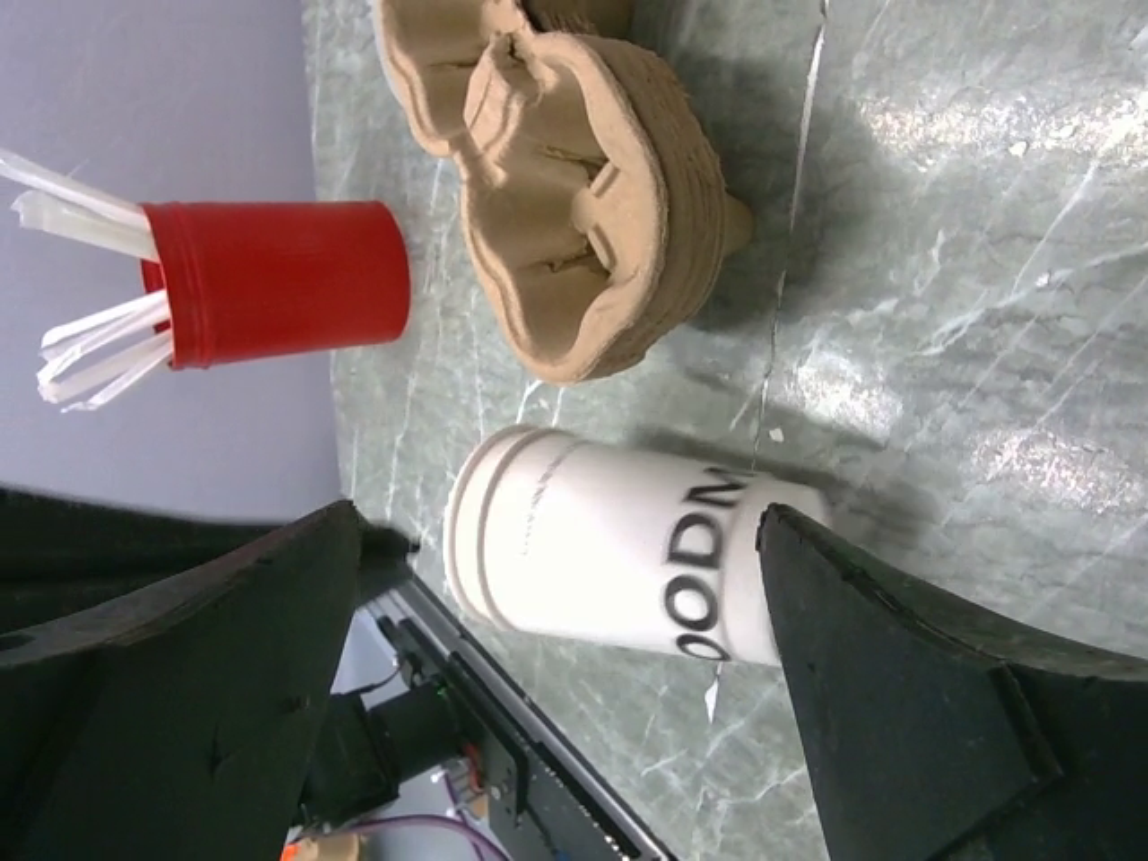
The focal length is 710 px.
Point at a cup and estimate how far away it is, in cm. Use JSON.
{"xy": [576, 539], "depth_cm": 24.0}
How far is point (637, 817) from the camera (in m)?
0.407
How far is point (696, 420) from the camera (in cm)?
30.2
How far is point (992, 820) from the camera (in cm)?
6.6
